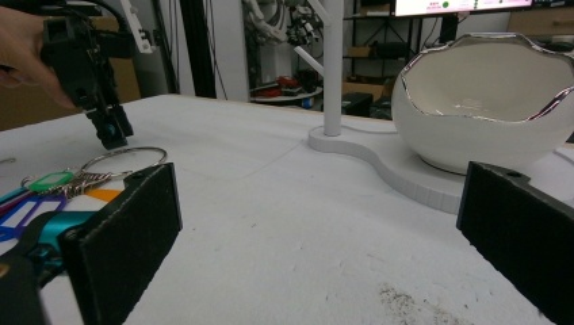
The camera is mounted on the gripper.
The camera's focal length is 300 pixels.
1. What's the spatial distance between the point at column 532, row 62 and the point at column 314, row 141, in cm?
About 20.7 centimetres.
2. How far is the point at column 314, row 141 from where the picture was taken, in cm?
It's about 34.4 centimetres away.
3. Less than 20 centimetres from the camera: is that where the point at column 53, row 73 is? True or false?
false
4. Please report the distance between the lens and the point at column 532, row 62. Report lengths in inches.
The point at column 532, row 62 sits about 9.4 inches away.
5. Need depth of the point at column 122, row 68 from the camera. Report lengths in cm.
The point at column 122, row 68 sits about 187.0 centimetres away.
